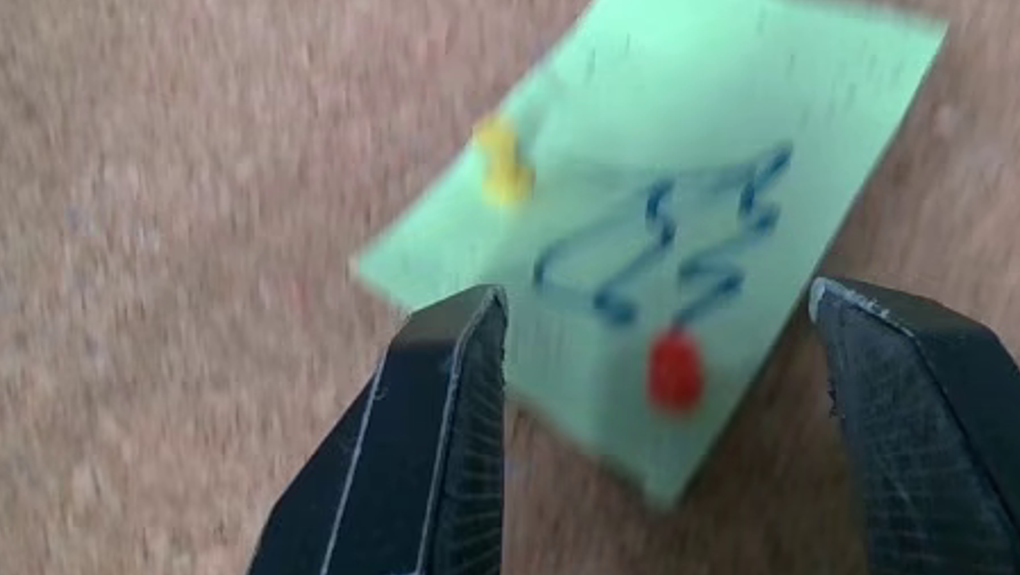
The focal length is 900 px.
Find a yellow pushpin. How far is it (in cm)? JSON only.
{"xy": [494, 137], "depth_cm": 13.5}
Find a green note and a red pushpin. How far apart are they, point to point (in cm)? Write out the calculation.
Green note: at (705, 126), depth ~ 13.4 cm
Red pushpin: at (675, 369), depth ~ 11.7 cm
Difference in the image plane ~ 3.5 cm
Depth difference = 13.4 - 11.7 = 1.7 cm
Total distance = sqrt(difference in the image plane**2 + depth difference**2) = sqrt(3.5**2 + 1.7**2) = 3.9 cm
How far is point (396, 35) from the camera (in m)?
0.149
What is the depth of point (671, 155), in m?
0.132
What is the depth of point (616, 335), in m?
0.120
